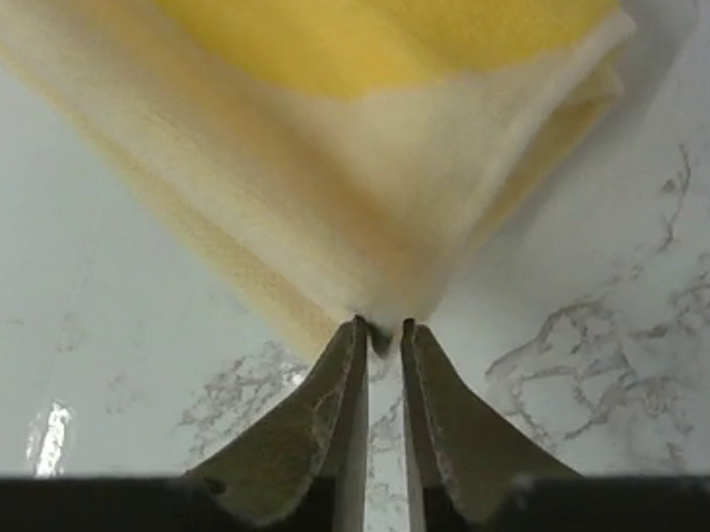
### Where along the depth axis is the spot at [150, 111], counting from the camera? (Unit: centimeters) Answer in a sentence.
I'd say 17.4 centimeters.

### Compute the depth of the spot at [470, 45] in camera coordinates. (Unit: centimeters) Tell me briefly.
Estimated at 15.6 centimeters.

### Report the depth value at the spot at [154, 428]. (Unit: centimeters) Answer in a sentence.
The spot at [154, 428] sits about 23.2 centimeters away.

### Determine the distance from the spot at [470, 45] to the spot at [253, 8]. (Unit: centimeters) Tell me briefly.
Somewhere around 5.4 centimeters.

